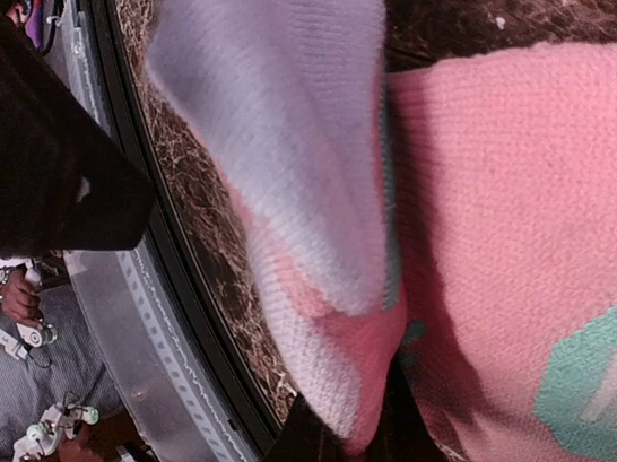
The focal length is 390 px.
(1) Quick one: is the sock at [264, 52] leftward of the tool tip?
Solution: yes
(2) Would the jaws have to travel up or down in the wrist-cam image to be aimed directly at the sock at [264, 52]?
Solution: up
